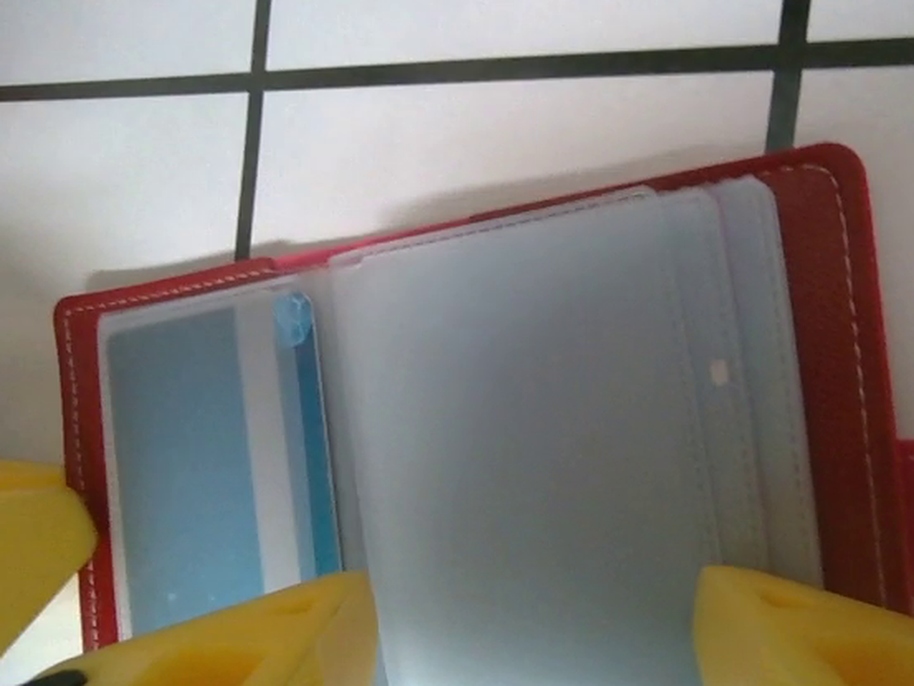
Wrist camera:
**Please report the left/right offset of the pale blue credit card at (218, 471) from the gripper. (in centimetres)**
6 to the left

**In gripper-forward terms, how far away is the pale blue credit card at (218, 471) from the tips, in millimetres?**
33

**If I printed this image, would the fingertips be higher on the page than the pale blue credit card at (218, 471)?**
no

